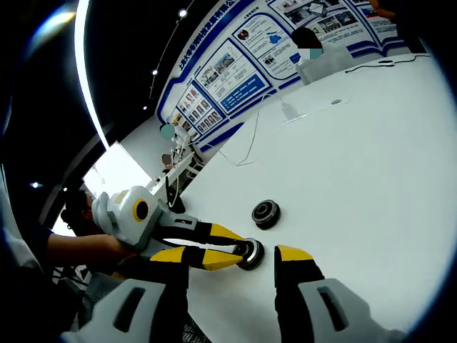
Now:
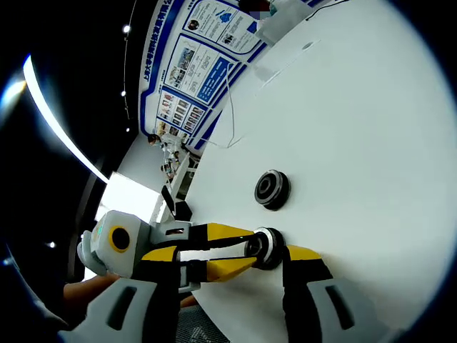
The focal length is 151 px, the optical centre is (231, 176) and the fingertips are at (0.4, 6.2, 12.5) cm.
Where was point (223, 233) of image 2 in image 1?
[222, 233]
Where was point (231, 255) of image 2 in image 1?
[223, 250]
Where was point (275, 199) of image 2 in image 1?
[266, 221]
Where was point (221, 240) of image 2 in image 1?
[220, 237]
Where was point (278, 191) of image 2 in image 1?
[270, 217]
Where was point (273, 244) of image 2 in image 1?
[256, 252]
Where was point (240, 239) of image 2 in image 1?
[233, 242]
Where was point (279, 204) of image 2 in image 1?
[268, 226]
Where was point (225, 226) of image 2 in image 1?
[224, 229]
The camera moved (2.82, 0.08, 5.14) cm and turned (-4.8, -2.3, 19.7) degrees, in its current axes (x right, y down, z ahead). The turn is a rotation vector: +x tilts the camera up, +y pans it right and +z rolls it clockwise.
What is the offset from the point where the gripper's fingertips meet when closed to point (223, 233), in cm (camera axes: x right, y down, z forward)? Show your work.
In image 1: (222, 233)
Lens distortion: too large to triangulate
Estimated depth ~ 14.0 cm
Right of the camera ~ -0.8 cm
Down from the camera ~ 5.5 cm
From the fingertips = (right, down, depth) - fingertips = (-0.8, 5.5, 14.0) - (0.4, 6.2, 12.5) = (-1.2, -0.7, 1.5) cm
Between the fingers? maybe
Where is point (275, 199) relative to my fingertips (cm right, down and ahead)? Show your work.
In image 1: (266, 221)
Lens distortion: small
With the camera's turn undone = (266, 221) rotated by (4.8, 2.3, -19.7) degrees = (283, 193)
Disparity in x = 283 - 275 = 8 px, too small to triangulate
Estimated depth ~ 14.9 cm
Right of the camera ~ 4.5 cm
Down from the camera ~ 2.2 cm
From the fingertips = (right, down, depth) - fingertips = (4.5, 2.2, 14.9) - (0.4, 6.2, 12.5) = (4.1, -4.0, 2.4) cm
Between the fingers? no
